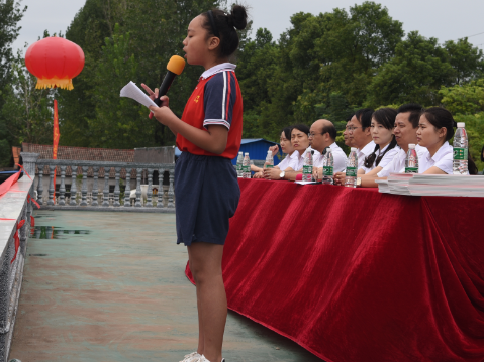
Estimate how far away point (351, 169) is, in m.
4.52
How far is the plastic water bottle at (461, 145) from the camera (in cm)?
357.4
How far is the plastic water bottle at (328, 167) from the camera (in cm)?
482.8
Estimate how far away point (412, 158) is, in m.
4.08
